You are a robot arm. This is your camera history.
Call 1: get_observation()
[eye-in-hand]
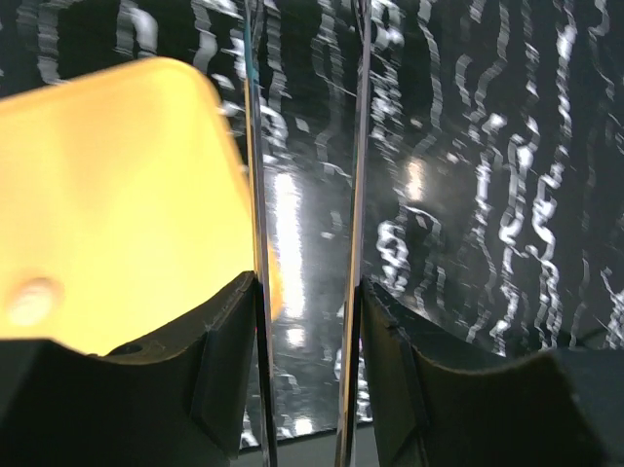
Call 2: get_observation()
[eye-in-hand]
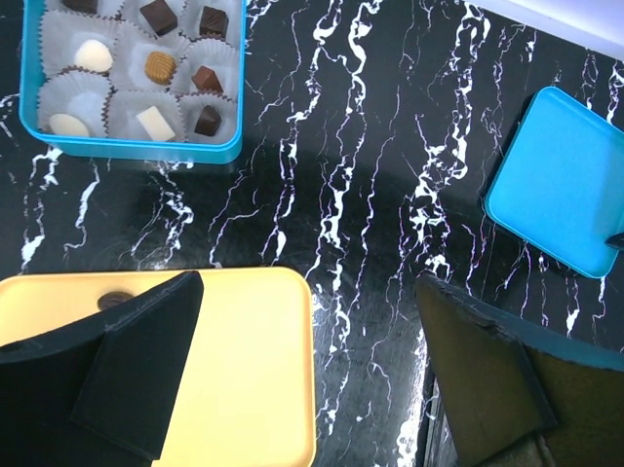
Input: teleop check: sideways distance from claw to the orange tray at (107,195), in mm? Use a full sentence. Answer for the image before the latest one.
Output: For the fingers to line up with the orange tray at (107,195), the hand should shift 153mm left.
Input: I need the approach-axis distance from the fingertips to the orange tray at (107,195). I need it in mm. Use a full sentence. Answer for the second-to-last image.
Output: The axial distance from the jaws to the orange tray at (107,195) is 124mm.
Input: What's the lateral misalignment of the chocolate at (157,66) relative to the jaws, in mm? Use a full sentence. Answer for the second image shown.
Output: The lateral shift required before the jaws line up with the chocolate at (157,66) is 152mm left.
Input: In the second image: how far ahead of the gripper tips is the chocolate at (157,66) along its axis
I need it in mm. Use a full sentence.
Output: The along-axis distance from the fingertips to the chocolate at (157,66) works out to 283mm.
